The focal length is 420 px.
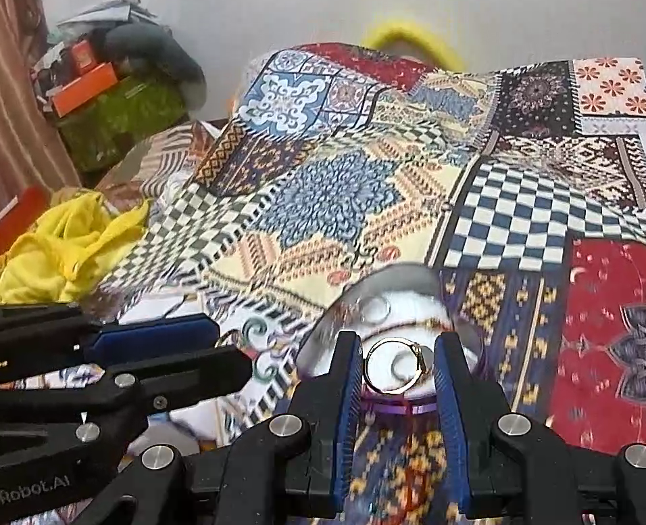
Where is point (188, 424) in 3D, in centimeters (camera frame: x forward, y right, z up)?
(22.0, -8.0, -9.2)

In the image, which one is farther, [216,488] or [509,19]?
[509,19]

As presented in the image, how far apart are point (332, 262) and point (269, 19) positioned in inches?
55.07

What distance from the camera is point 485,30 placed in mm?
1113

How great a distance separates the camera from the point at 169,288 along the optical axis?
1.011 ft

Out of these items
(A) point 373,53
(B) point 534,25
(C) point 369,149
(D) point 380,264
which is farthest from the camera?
(B) point 534,25

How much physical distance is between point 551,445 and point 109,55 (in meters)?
1.77

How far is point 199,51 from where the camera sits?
1.55 metres

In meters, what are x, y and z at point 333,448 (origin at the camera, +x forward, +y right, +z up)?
(0.077, 0.001, -0.036)

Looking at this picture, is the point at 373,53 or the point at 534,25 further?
the point at 534,25

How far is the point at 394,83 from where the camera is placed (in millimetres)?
666

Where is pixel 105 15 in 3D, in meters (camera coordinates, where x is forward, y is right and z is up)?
(1.342, -0.950, 0.981)

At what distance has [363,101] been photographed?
1.912ft

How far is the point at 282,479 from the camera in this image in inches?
2.76

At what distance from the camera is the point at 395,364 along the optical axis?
0.21m

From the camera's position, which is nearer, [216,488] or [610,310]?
[216,488]

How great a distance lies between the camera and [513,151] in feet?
1.60

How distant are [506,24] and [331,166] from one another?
3.575 feet

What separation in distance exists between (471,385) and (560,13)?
4.459ft

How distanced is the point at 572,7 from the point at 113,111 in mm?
1659

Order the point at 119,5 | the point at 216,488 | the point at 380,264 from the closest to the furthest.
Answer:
the point at 216,488
the point at 380,264
the point at 119,5

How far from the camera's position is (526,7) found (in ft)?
3.29

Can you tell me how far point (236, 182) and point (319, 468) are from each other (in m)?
0.52
